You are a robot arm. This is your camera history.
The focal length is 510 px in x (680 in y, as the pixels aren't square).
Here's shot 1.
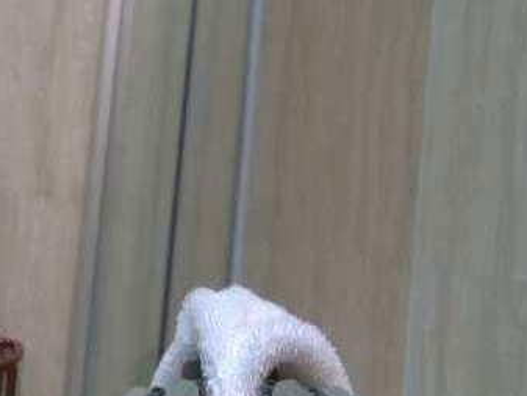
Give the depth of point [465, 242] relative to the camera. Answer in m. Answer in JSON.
{"value_m": 1.25}
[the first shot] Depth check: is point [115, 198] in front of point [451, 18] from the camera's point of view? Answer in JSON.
{"value": true}
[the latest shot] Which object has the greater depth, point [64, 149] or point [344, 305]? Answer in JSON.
{"value": "point [344, 305]"}
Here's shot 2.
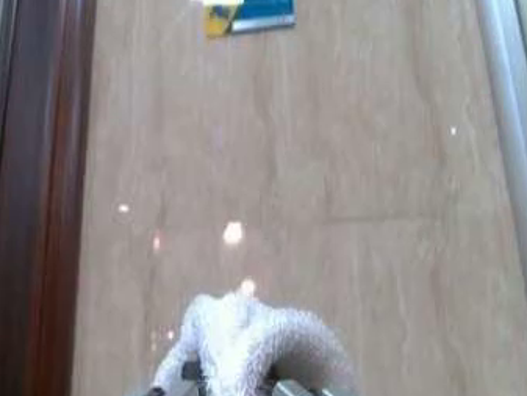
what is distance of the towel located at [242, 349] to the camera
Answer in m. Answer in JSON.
{"value_m": 0.18}
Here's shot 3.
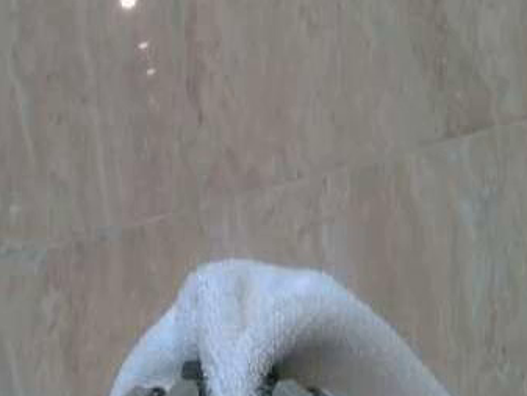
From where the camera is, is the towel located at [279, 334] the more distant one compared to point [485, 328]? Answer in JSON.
{"value": false}
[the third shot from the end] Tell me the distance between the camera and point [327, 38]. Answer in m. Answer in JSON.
{"value_m": 1.27}
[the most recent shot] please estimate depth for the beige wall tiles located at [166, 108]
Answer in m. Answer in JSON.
{"value_m": 0.34}
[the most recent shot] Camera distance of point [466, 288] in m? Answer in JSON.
{"value_m": 0.36}
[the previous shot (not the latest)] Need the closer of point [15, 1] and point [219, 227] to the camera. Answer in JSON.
{"value": "point [219, 227]"}
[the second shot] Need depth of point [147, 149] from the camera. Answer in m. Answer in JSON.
{"value_m": 0.66}
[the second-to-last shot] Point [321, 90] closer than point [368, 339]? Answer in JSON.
{"value": false}
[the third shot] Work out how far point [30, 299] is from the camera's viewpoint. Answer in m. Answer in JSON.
{"value_m": 0.32}
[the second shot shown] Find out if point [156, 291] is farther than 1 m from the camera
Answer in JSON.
{"value": false}
